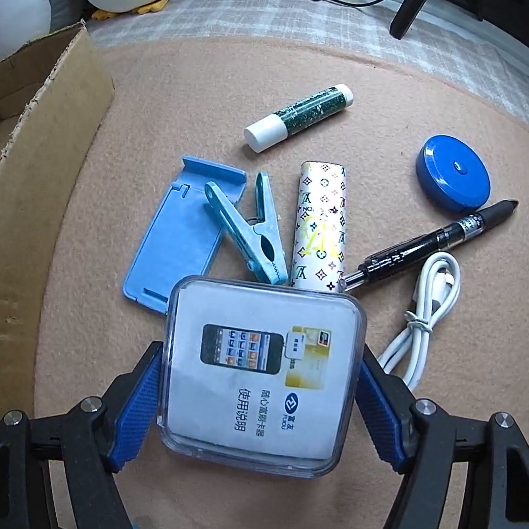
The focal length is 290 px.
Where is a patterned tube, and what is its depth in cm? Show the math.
Pixel: (320, 223)
Edges: (295, 226), (345, 227)
Size in the image = sqrt((345 - 295)**2 + (227 - 226)**2) = 50 px
True size ~ 2.3 cm
Depth = focal length * true size / size in the image = 290 * 2.3 / 50 = 13.3 cm
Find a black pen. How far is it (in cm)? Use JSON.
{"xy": [432, 243], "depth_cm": 12.2}
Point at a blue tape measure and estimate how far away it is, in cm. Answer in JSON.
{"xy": [453, 173], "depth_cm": 13.2}
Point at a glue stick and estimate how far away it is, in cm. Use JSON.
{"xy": [298, 116], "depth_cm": 14.2}
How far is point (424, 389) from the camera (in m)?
0.118
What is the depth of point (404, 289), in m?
0.131
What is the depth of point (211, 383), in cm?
9.6
